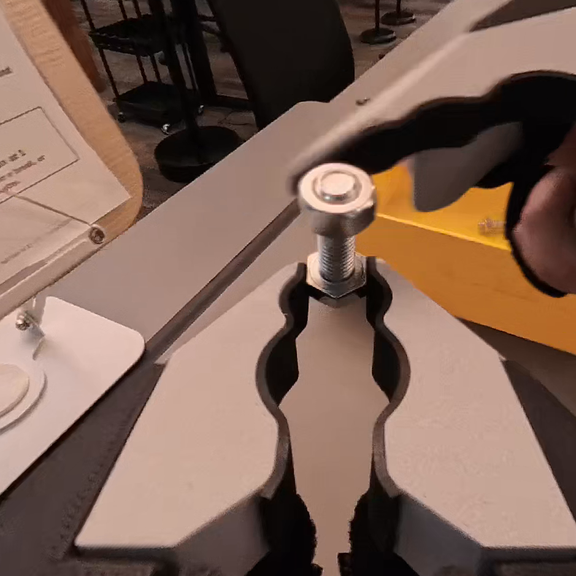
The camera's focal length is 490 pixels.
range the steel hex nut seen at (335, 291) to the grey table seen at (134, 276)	46.9 cm
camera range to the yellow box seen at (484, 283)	40.3 cm
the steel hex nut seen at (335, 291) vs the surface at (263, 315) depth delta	2.1 cm
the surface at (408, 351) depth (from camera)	9.5 cm
